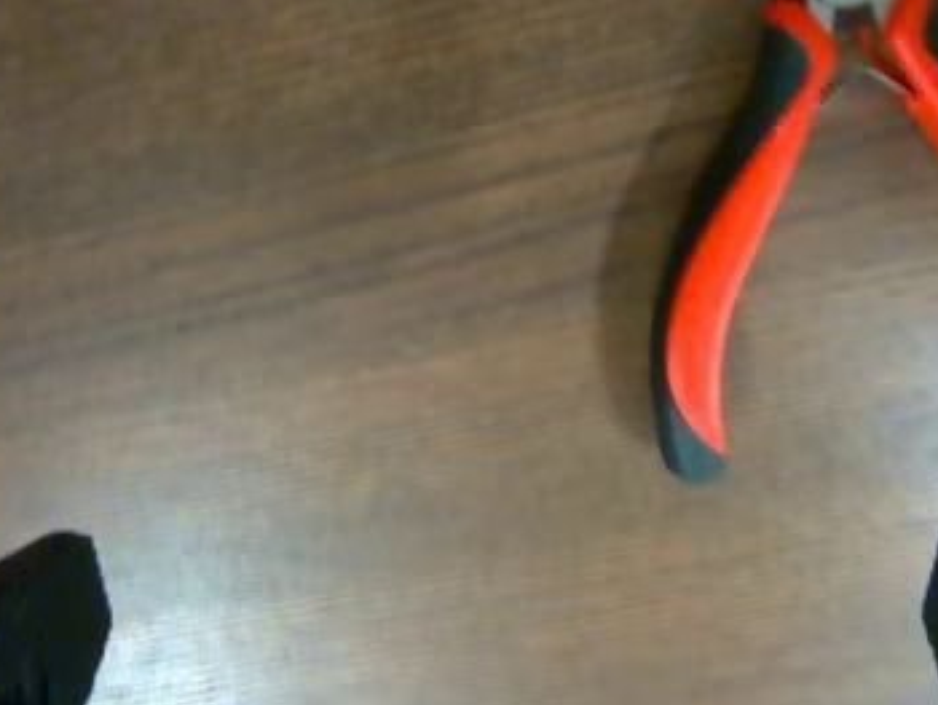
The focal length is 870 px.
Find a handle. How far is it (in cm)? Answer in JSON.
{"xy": [743, 183], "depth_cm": 14.1}
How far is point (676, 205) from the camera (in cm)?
15.2
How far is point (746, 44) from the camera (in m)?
0.144
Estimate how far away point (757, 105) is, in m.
0.140
